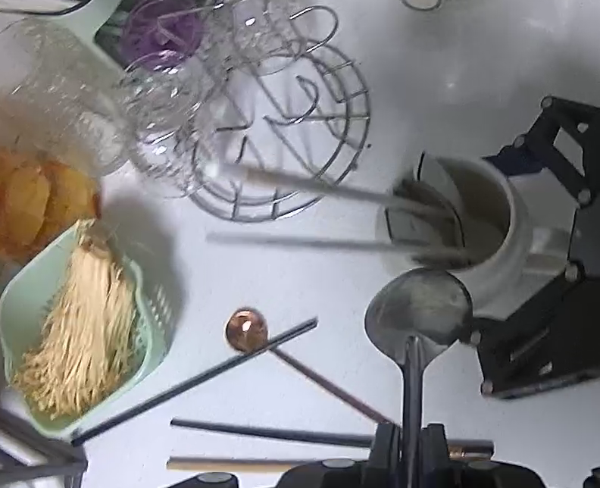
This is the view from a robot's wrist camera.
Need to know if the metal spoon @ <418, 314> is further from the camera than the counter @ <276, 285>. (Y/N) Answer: N
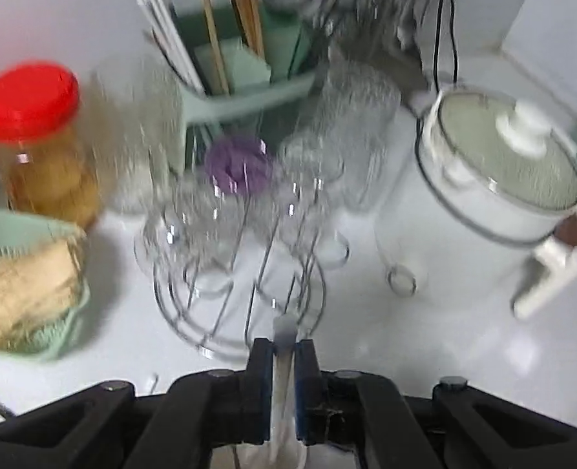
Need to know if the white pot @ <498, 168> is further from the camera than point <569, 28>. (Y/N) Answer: N
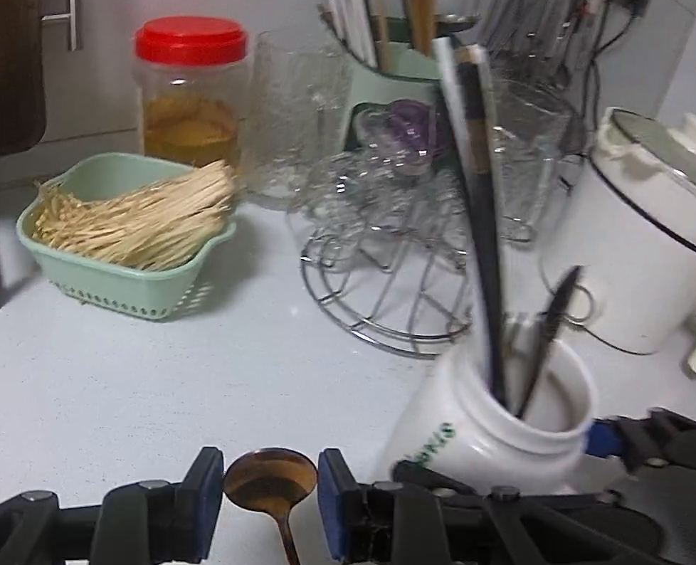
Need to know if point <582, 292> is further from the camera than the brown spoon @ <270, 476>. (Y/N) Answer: Y
